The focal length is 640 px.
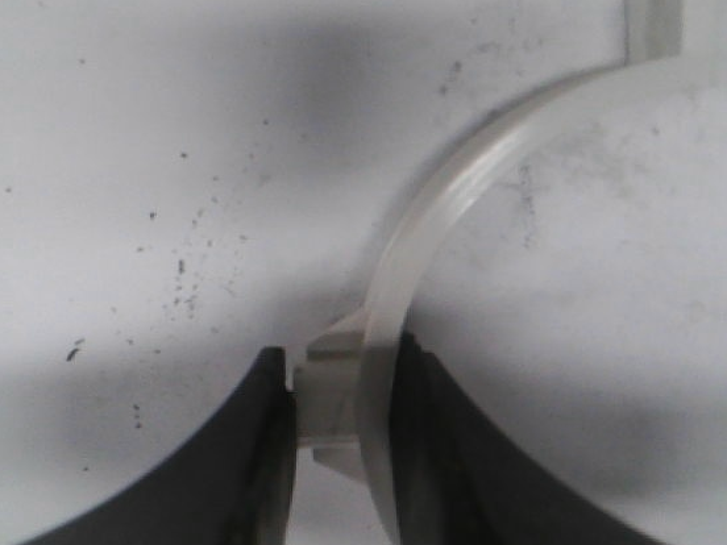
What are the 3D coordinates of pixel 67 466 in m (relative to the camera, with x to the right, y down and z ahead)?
(-0.062, 0.041, 0.137)

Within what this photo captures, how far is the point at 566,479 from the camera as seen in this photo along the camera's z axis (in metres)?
0.142

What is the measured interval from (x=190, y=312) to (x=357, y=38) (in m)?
0.064

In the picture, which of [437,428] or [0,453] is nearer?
[437,428]

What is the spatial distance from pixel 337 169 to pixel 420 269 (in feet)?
0.084

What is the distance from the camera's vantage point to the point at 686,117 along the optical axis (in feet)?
0.417

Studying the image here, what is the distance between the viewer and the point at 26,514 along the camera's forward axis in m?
0.139

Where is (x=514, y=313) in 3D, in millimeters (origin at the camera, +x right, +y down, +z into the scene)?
(31, 8, 134)

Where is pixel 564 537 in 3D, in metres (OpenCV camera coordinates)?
(0.021, 0.027, 0.068)

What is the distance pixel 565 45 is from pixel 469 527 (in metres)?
0.091

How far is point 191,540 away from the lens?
63 millimetres

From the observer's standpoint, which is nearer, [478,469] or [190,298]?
[478,469]

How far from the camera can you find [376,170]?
5.01 inches

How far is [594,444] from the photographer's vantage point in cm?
14.1

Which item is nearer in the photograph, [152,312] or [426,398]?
[426,398]

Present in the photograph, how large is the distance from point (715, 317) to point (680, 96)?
4.6cm

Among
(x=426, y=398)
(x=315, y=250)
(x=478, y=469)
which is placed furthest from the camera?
(x=315, y=250)

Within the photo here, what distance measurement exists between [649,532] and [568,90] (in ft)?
0.317

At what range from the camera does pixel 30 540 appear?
0.063 meters

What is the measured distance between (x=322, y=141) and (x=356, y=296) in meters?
0.032

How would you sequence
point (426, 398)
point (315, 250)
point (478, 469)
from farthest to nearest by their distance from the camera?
point (315, 250), point (426, 398), point (478, 469)

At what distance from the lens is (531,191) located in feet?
0.423

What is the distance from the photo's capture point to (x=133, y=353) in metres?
0.133
